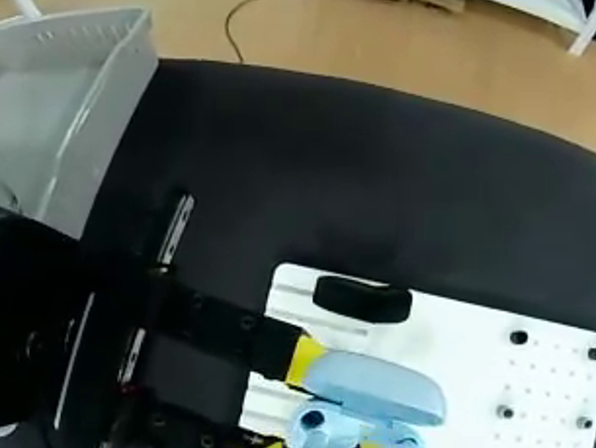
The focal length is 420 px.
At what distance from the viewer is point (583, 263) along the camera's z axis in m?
0.308

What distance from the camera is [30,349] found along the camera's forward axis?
0.338ft

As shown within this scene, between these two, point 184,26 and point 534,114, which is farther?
point 184,26

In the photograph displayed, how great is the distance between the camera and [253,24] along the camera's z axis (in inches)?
57.20

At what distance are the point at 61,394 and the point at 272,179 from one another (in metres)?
0.258

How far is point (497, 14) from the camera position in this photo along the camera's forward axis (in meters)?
1.398

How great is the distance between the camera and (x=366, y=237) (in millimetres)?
332

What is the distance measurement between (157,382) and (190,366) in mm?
32

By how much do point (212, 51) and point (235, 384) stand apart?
4.562 feet

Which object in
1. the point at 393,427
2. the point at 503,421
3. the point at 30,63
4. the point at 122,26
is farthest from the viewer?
the point at 30,63

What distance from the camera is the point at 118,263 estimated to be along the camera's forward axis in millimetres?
145

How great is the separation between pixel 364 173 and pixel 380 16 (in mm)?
1327

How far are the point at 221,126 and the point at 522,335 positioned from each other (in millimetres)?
319

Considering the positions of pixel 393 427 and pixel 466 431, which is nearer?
pixel 393 427

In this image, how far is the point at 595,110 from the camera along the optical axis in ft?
4.003

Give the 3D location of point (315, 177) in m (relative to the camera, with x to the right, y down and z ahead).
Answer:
(0.015, -0.040, 0.354)

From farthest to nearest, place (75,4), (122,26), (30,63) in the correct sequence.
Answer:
1. (75,4)
2. (30,63)
3. (122,26)

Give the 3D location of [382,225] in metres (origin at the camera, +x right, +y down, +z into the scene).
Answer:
(0.068, 0.001, 0.334)

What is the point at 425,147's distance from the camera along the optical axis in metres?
0.357

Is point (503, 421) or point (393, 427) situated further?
point (503, 421)

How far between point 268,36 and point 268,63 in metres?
0.145

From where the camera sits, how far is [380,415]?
4.74 inches

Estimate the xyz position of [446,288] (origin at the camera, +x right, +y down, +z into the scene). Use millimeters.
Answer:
(118, 49, 312)
